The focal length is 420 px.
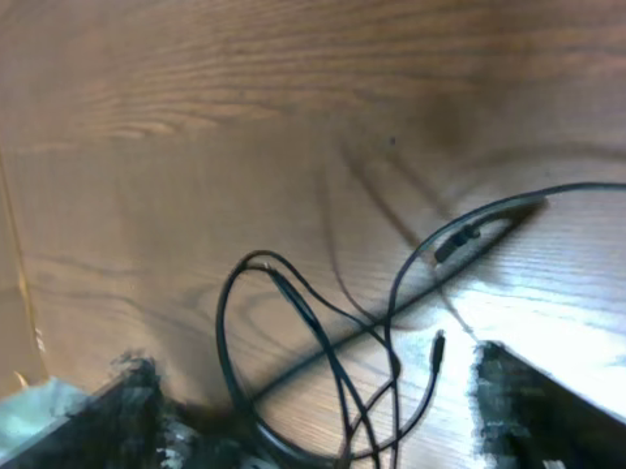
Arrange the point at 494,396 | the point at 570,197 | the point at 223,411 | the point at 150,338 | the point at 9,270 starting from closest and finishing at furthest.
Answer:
the point at 494,396 < the point at 570,197 < the point at 223,411 < the point at 150,338 < the point at 9,270

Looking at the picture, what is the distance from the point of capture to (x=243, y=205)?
46.5cm

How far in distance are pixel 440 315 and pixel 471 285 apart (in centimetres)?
4.0

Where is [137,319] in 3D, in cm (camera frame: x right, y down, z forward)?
(-26.6, 12.9, 63.6)

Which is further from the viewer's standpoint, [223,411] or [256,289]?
[223,411]

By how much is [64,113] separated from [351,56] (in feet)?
1.632

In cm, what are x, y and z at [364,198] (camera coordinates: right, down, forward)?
(4.6, -3.2, 38.0)

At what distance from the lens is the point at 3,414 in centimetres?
83.3

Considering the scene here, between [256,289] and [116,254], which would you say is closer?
[256,289]

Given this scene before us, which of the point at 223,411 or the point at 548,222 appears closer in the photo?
the point at 548,222

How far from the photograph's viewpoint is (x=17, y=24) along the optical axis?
2.179ft

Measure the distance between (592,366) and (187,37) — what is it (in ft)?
1.604

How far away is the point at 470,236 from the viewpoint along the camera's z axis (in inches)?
13.17

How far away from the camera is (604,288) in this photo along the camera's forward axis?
0.290 m

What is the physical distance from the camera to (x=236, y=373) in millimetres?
531

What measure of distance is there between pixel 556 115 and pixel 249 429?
484mm

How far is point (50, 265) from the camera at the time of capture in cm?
77.2

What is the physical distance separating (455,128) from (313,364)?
27.9 cm

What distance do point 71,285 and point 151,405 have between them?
76.3 cm

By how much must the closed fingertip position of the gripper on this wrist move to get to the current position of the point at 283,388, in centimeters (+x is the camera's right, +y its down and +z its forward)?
(-3.3, 14.5, 39.5)

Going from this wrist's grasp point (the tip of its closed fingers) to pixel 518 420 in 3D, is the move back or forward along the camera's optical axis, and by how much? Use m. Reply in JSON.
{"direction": "back", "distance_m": 0.026}

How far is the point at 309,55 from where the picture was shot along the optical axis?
0.382m

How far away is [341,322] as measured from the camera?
1.390 ft

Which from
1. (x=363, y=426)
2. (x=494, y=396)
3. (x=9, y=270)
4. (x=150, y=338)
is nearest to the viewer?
(x=494, y=396)

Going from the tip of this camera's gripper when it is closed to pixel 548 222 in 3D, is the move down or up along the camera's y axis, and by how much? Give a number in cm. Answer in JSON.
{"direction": "up", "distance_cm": 4.3}

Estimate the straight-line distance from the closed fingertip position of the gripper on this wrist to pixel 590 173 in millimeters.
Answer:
273

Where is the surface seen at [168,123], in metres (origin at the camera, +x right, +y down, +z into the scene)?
(-0.174, -0.135, 0.507)
